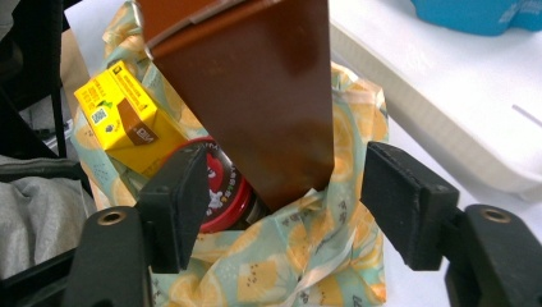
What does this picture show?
It shows a gripper's black fingers over a fruit-patterned bag or wrapping with a glossy brown box, a small yellow box and a red-rimmed round item in it.

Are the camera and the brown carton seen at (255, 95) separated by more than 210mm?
No

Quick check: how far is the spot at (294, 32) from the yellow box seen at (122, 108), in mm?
That's roughly 140mm.

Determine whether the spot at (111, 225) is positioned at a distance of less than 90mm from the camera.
Yes

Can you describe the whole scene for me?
Two black gripper fingers reach in from the bottom of the view, over a bag or wrapping with a yellow and pale blue-green fruit pattern. In it are a tall brown box, a small yellow box and a round item with a red rim. A white tray and something blue are on the right, with grey fabric on the left.

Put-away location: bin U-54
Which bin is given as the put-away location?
Bin U-54

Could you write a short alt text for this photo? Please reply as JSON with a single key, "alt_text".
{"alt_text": "Black gripper fingers above a patterned bag holding a brown box, a small yellow box and a round item with a red rim"}

